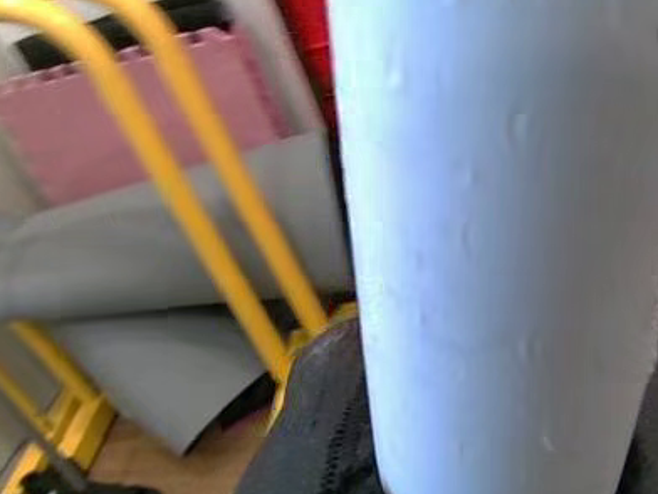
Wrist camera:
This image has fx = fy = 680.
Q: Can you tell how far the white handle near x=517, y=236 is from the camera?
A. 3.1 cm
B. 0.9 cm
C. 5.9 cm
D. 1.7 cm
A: C.
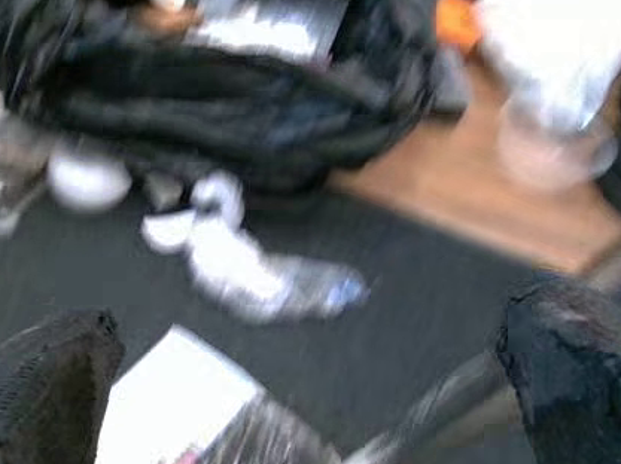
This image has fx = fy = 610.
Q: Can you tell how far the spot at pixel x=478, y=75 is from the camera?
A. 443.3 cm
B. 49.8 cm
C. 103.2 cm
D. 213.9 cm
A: C.
